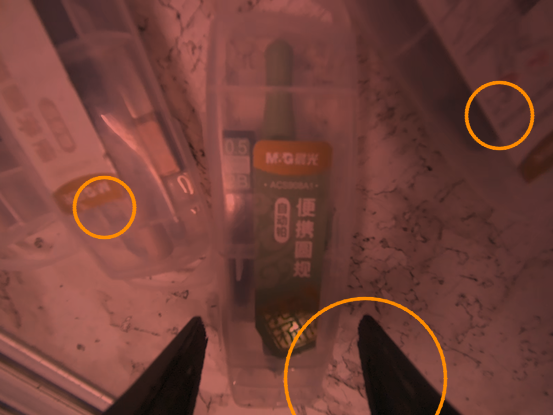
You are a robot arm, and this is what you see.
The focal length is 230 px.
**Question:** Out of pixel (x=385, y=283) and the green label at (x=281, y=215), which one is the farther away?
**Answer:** pixel (x=385, y=283)

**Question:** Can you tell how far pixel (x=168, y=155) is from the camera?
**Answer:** ~7.6 cm

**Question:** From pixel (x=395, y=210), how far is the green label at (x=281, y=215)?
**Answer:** ~4.9 cm

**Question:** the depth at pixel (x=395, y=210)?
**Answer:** ~8.9 cm

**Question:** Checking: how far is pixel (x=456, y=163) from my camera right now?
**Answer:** ~8.4 cm

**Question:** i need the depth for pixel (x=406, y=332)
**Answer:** ~10.8 cm

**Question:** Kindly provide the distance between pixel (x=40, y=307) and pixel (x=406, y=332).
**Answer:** ~16.3 cm

